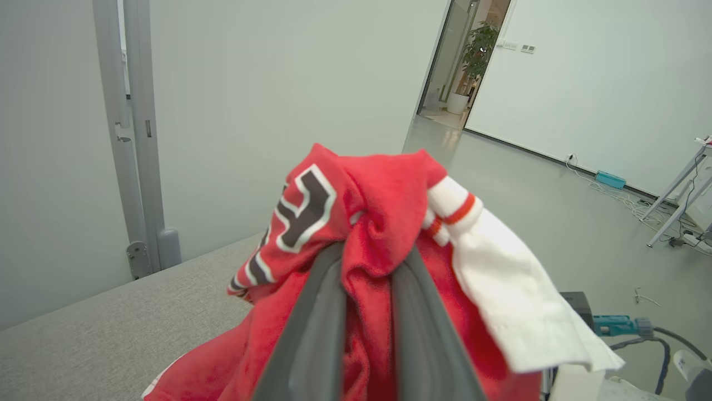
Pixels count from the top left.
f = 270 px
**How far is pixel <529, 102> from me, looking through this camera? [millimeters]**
3244 mm

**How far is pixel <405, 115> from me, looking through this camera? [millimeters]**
1176 mm

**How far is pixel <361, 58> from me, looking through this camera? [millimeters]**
847 mm

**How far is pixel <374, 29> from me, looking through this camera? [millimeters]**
833 mm

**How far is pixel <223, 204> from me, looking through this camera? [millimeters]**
717 mm

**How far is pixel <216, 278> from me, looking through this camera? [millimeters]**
390 mm

